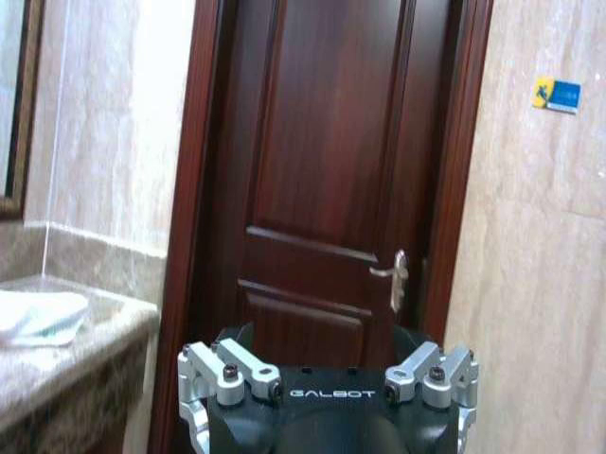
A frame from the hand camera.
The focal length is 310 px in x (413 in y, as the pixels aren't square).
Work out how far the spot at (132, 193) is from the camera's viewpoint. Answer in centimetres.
91.9
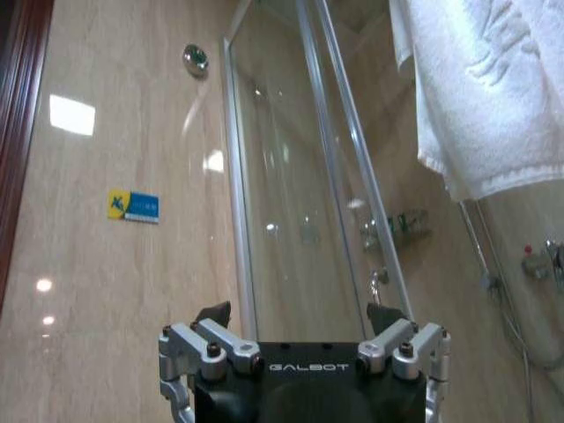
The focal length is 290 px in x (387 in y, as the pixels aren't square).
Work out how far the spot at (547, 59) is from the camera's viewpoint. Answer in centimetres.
40.0
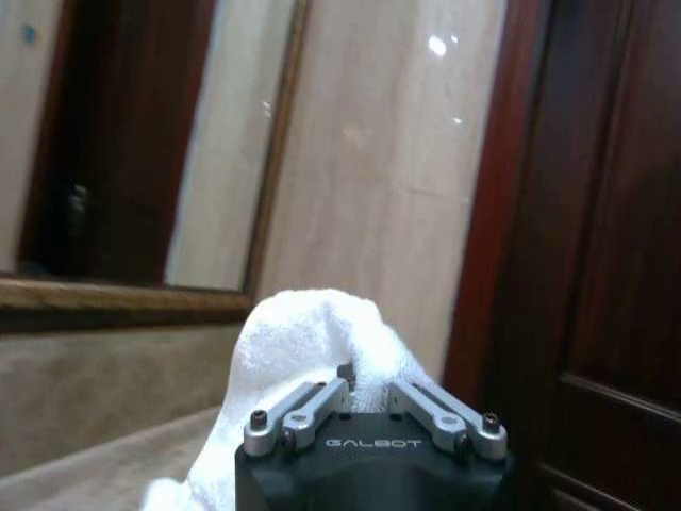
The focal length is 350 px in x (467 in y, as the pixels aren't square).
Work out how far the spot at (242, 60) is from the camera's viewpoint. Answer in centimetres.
94.0
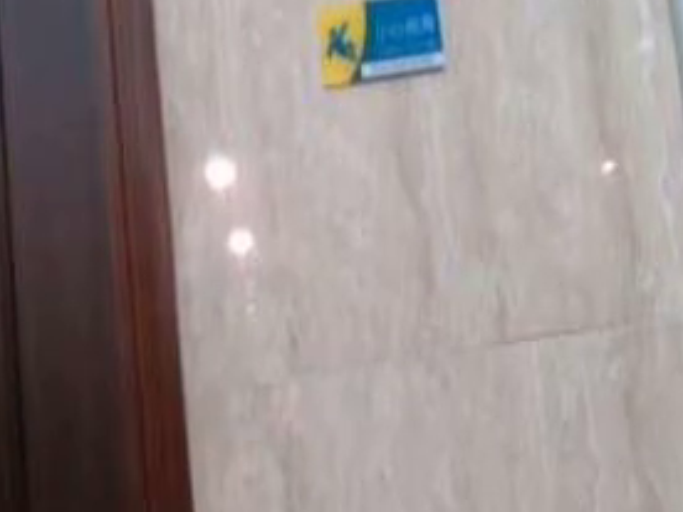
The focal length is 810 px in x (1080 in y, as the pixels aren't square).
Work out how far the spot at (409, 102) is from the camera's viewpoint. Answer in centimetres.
81.3
